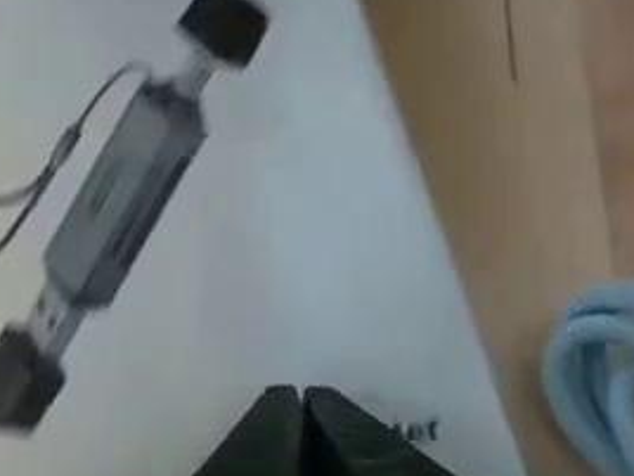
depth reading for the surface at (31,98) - 10.9 cm
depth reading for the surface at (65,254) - 10.3 cm
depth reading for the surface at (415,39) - 12.8 cm
